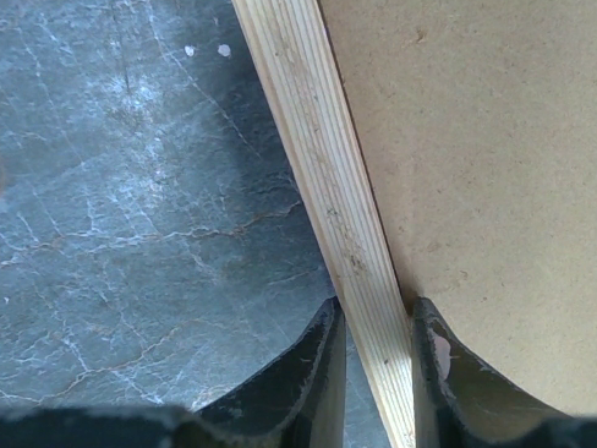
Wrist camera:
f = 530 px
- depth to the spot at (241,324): 15.6cm
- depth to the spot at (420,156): 13.3cm
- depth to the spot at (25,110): 12.8cm
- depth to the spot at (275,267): 14.9cm
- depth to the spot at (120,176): 13.6cm
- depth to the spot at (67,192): 13.6cm
